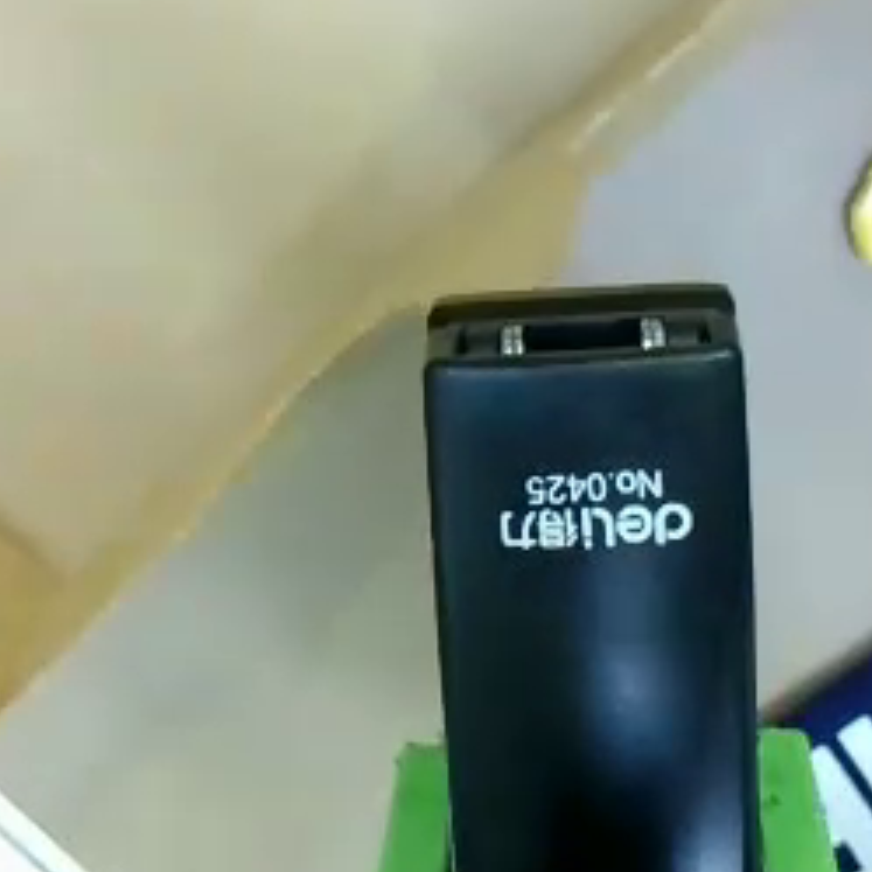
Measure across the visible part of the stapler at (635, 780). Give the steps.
Physical span ≈ 2.7 cm
Endpoints: (449, 788), (760, 776)
Apparent span = √((760 − 449)² + (788 − 776)²) = 311 px
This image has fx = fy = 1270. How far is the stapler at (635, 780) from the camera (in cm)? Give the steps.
Distance from the camera = focal length × physical span / apparent span = 1270 × 2.7 / 311 = 11.0 cm
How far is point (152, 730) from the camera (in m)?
0.270
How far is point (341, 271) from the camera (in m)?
0.241
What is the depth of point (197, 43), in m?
0.224
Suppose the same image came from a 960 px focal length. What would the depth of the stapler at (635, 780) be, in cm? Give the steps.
Distance from the camera = focal length × physical span / apparent span = 960 × 2.7 / 311 = 8.3 cm
